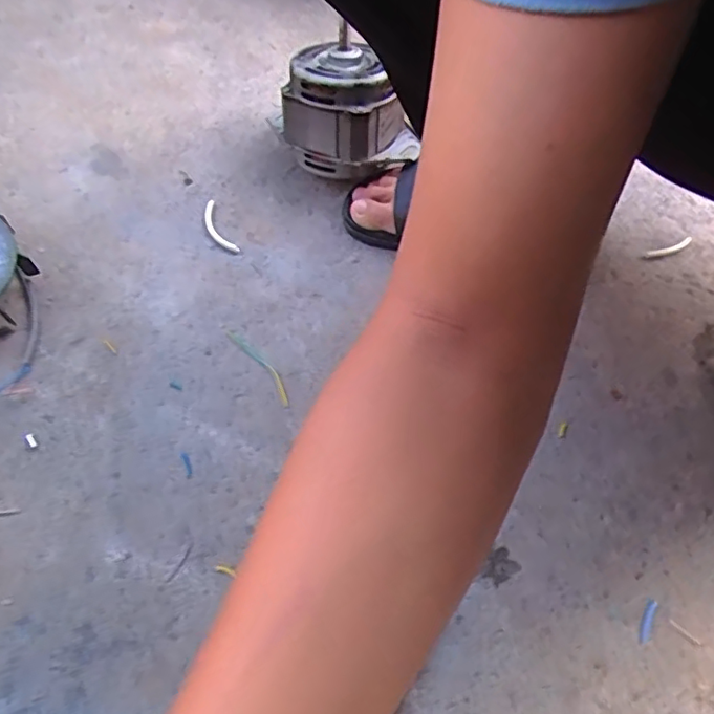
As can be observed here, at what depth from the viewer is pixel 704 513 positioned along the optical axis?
521 millimetres

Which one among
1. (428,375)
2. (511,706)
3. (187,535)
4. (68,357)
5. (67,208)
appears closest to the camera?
(428,375)

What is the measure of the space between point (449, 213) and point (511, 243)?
0.025 meters

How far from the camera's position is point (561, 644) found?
46.4 cm

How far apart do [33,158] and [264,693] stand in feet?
2.339

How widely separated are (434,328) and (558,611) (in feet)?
1.096

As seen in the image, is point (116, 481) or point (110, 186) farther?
point (110, 186)

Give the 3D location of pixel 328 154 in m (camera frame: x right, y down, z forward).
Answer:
(-0.030, -0.215, 0.654)

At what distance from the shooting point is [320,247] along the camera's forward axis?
657mm

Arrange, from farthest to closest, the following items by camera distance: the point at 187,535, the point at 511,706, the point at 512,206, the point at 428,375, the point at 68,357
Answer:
the point at 68,357 → the point at 187,535 → the point at 511,706 → the point at 428,375 → the point at 512,206

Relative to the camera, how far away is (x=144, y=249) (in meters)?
0.649

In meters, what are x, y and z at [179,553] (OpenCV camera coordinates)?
(-0.140, 0.154, 0.484)

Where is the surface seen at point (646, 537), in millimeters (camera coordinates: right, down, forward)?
(239, 149, 509)

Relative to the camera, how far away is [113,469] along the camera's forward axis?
0.518 meters

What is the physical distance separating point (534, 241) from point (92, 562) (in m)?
0.425

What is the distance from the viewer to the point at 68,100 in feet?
2.720

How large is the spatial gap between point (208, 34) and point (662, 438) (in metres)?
0.816

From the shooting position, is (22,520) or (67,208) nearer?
(22,520)

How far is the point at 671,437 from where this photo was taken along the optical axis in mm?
561

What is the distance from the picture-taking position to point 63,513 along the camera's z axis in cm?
50.1

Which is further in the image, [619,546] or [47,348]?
[47,348]

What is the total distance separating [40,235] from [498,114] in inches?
24.07

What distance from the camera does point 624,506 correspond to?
0.523 m
